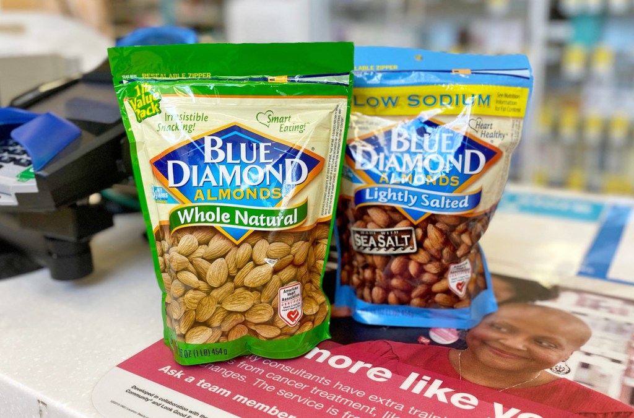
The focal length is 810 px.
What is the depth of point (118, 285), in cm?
81.5
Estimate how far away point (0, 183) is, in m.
0.702
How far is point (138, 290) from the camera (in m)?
0.803
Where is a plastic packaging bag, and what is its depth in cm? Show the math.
Pixel: (238, 187)
Edge pixels: (230, 45), (247, 352)
Size in the image = √((247 - 230)² + (352 - 45)²) = 307 px
Real size ≈ 24.8 cm
Distance from the camera = focal length × real size / size in the image = 810 × 24.8 / 307 = 65.4 cm
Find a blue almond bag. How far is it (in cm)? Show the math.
Pixel: (425, 182)
Edge pixels: (398, 324), (447, 54)
Size in the image = √((447 - 398)² + (324 - 54)²) = 274 px
Real size ≈ 24.2 cm
Distance from the camera = focal length × real size / size in the image = 810 × 24.2 / 274 = 71.5 cm
